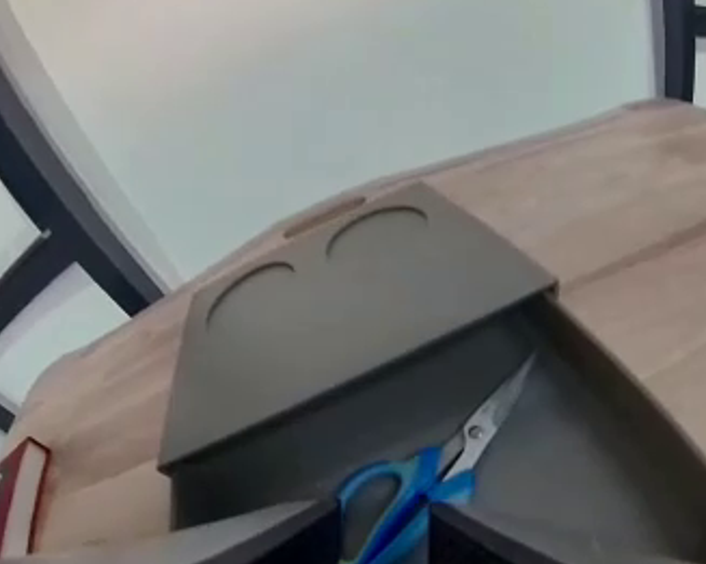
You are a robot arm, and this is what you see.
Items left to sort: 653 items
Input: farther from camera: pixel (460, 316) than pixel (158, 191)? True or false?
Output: false
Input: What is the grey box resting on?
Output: The grey box is resting on a wooden table.
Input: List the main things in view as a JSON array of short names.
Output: ["scissors", "grey box", "wooden table", "red and white object", "gripper fingers"]
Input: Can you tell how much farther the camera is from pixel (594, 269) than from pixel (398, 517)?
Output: about 0.086 m
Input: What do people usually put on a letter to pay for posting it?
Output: A postage stamp
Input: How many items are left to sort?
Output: There are 653 items left to sort.
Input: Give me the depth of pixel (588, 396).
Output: about 0.135 m
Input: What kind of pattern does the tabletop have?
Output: Wood grain
